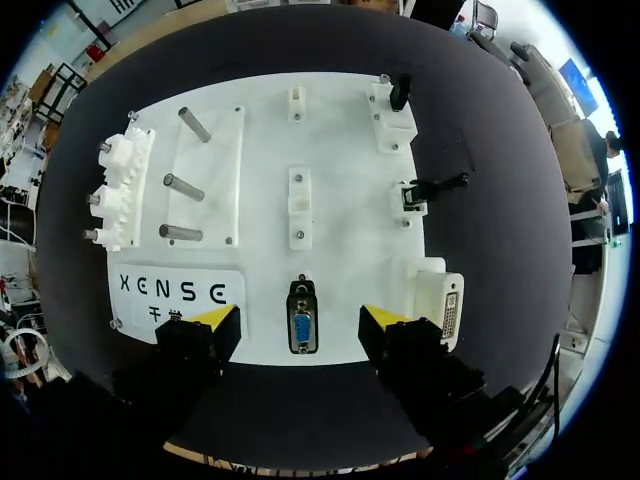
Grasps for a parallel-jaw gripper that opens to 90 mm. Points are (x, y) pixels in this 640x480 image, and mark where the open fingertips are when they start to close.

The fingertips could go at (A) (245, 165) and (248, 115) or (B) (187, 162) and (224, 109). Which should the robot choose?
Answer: B

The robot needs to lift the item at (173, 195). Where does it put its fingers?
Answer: [[157, 145], [253, 132]]

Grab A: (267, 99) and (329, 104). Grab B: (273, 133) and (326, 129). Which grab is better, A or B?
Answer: A

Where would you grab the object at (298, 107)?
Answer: [[276, 104], [317, 103]]

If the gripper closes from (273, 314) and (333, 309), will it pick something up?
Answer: Yes

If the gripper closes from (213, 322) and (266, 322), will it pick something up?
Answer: No

